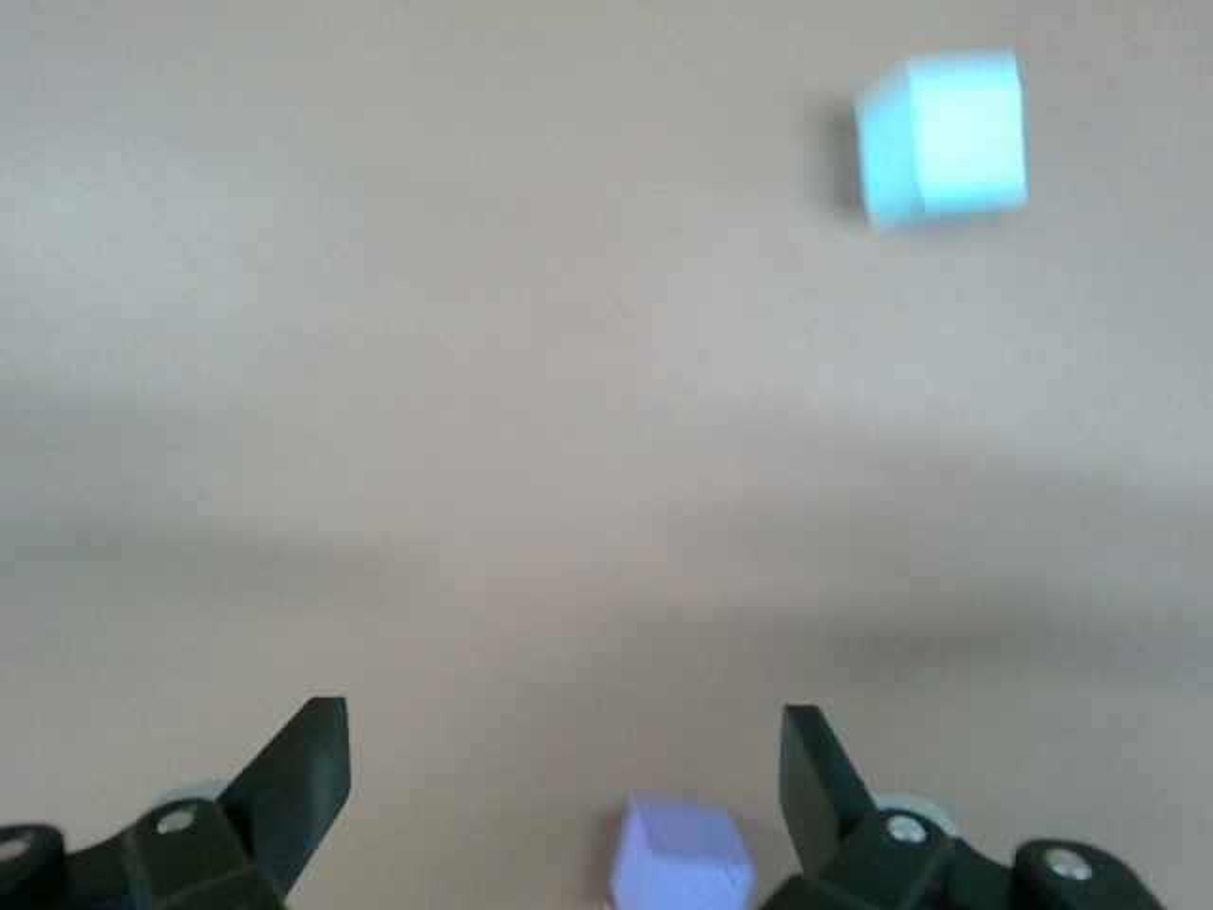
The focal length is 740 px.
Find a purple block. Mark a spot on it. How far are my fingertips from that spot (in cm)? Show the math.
Where the fingertips would meet: at (566, 741), depth ~ 16.4 cm
Purple block: at (679, 857), depth ~ 40.2 cm
Ahead = object depth - fingertip depth = 40.2 - 16.4 = 23.8 cm
Right of the fingertips ~ 4.7 cm
Down from the fingertips ~ 15.5 cm
Straight-line distance = sqrt(ahead**2 + right**2 + down**2) = sqrt(23.8**2 + 4.7**2 + 15.5**2) = 28.8 cm
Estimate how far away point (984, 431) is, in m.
0.456
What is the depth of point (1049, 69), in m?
0.435
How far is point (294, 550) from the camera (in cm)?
40.6
